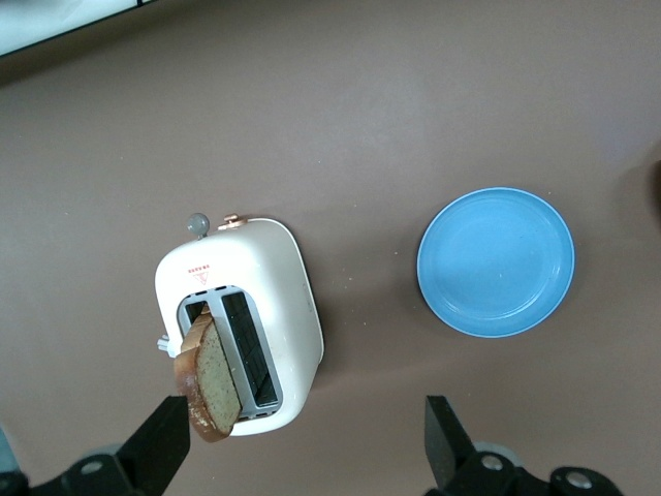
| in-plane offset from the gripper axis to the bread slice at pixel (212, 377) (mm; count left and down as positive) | (107, 77) |
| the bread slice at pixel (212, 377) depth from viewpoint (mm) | 384 |
